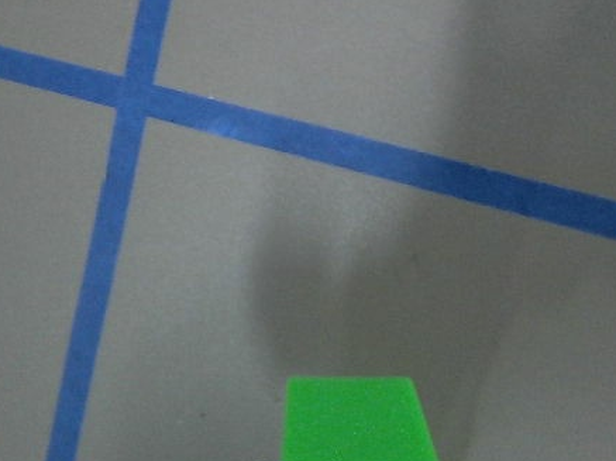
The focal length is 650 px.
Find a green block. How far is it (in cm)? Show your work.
Position in the image: (354, 427)
Edge pixels: (284, 434), (430, 434)
Span in pixels = 430 - 284 = 146 px
True span ≈ 3.0 cm
Distance from the camera = focal length · true span / span in pixels = 650 · 3.0 / 146 = 13.4 cm
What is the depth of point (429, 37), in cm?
18.0
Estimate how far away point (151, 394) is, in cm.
20.3
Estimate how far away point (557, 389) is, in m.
0.179
